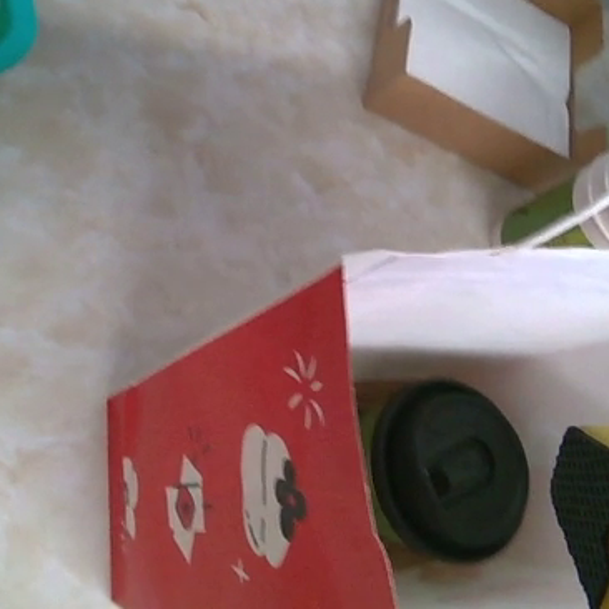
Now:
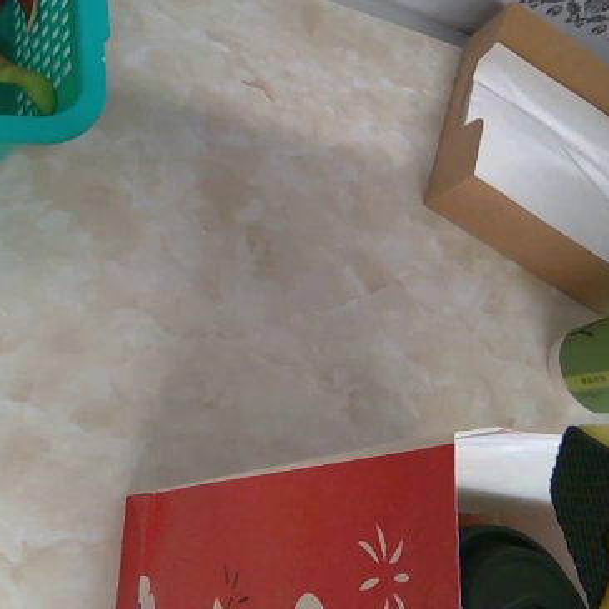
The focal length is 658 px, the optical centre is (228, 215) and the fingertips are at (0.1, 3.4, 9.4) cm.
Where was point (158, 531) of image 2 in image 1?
[134, 418]
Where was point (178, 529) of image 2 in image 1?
[149, 411]
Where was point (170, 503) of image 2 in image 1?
[141, 392]
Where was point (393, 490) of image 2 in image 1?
[304, 319]
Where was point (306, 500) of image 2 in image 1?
[242, 351]
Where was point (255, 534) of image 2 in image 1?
[209, 395]
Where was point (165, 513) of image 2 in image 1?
[138, 401]
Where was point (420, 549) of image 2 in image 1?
[328, 361]
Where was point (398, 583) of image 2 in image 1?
[315, 392]
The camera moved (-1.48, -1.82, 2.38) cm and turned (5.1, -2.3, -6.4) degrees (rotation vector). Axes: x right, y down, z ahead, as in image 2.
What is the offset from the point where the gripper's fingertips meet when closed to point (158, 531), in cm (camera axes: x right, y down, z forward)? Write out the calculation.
In image 1: (134, 418)
Lens distortion: small
Corrected for the turn = (134, 418) rotated by (-5.1, 2.3, 6.4) degrees = (132, 472)
Disparity in y = 472 - 531 = -59 px
Pixels from centre = 472 - 215 = 257 px
Depth = (focal length × move down - pixels from centre × move ahead) / disparity = (658 × (-1.82) - 257 × 2.38) / (-59) = (-1197.56 - 611.66) / (-59) = -1809.22 / (-59) = 30.7 cm
Right of the camera ≈ -3.3 cm
Down from the camera ≈ 14.9 cm
From the fingertips = (right, down, depth) - fingertips = (-3.3, 14.9, 30.7) - (0.1, 3.4, 9.4) = (-3.4, 11.5, 21.3) cm
Would closing now pinch that exact spot? no
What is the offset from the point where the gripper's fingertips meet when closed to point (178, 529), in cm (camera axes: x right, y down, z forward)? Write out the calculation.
In image 1: (149, 411)
Lens distortion: small
Corrected for the turn = (149, 411) rotated by (-5.1, 2.3, 6.4) degrees = (148, 466)
Disparity in y = 466 - 529 = -63 px
Pixels from centre = 466 - 215 = 251 px
Depth = (focal length × move down - pixels from centre × move ahead) / disparity = (658 × (-1.82) - 251 × 2.38) / (-63) = (-1197.56 - 597.38) / (-63) = -1794.94 / (-63) = 28.5 cm
Right of the camera ≈ -2.2 cm
Down from the camera ≈ 13.8 cm
From the fingertips = (right, down, depth) - fingertips = (-2.2, 13.8, 28.5) - (0.1, 3.4, 9.4) = (-2.3, 10.4, 19.1) cm
Would closing now pinch that exact spot? no
